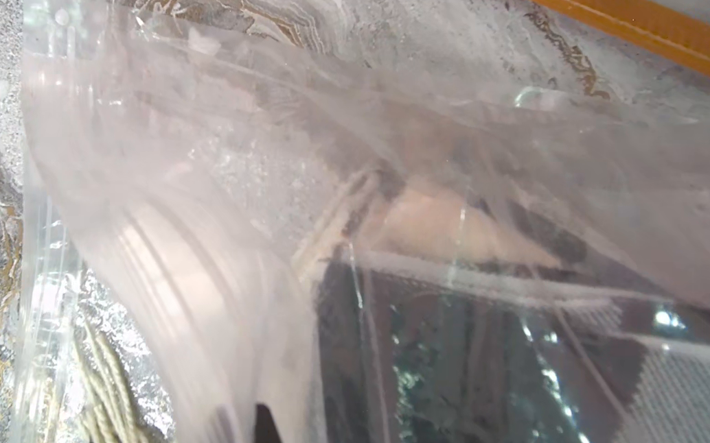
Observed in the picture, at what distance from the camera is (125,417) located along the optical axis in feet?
0.760

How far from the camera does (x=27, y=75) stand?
22.6 cm

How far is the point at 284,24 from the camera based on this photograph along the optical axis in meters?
0.262

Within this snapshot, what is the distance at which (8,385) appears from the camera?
226 mm

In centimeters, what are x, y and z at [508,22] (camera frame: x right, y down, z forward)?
(8.1, -10.5, 28.1)

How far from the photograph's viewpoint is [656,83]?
0.290 metres

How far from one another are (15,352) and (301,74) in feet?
0.719

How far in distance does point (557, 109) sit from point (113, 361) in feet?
0.890

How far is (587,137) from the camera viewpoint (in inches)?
10.92

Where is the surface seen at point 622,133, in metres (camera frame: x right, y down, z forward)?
(0.132, -0.045, 0.282)

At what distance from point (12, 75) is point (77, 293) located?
0.133 m

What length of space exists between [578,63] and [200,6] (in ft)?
0.699

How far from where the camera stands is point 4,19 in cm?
23.5

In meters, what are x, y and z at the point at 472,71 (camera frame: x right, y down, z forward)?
(0.061, -0.079, 0.276)

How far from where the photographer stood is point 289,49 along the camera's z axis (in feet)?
0.855

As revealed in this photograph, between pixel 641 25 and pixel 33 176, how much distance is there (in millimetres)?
330

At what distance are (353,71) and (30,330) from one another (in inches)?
9.03

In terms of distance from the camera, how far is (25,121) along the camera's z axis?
230 mm
